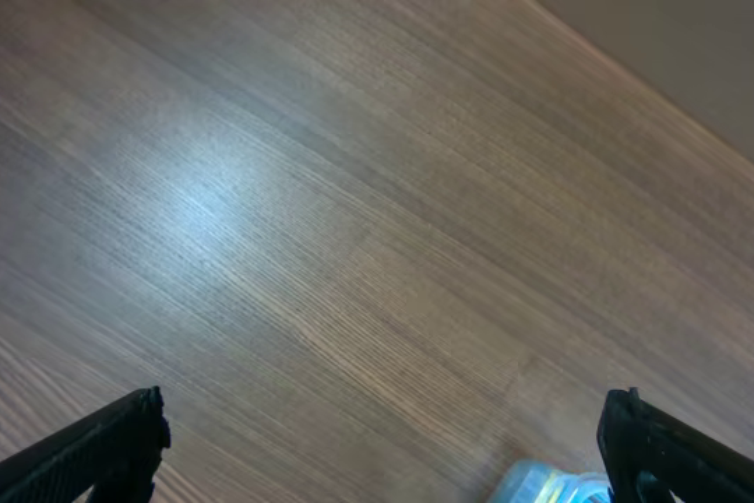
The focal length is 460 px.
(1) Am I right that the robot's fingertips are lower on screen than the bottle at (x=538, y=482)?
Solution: no
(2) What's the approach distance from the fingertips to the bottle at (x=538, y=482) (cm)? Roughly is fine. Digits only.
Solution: 16
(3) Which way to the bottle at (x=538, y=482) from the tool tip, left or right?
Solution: right
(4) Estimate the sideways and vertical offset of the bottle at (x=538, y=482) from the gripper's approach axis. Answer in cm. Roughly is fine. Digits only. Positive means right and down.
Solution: [11, 23]
